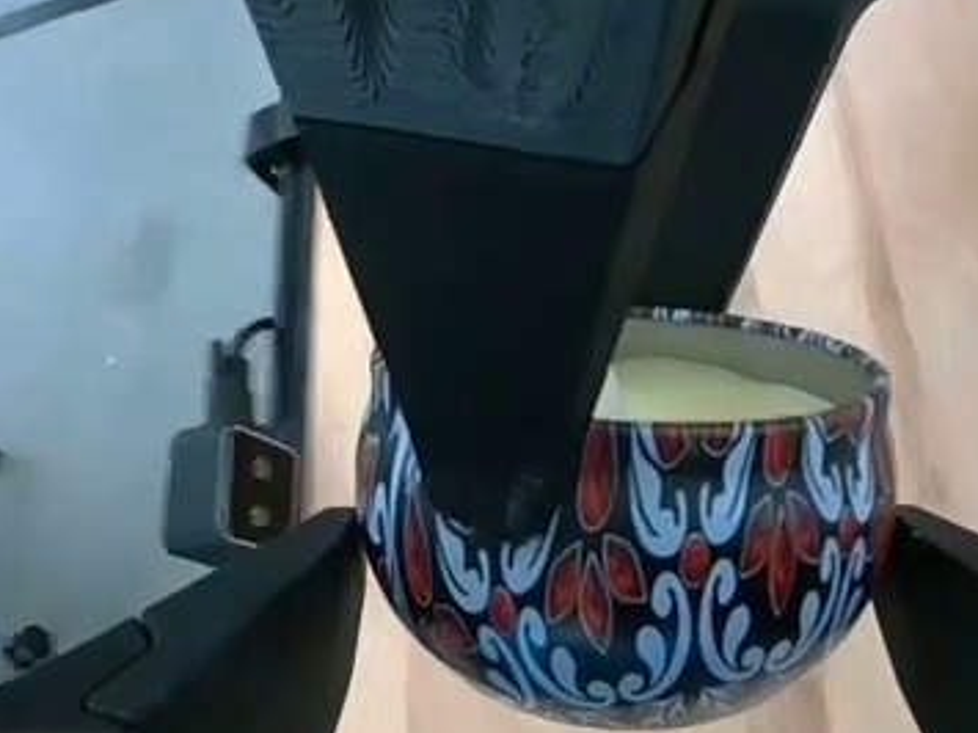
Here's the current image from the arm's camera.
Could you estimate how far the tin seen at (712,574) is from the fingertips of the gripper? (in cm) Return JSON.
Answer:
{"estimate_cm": 3}
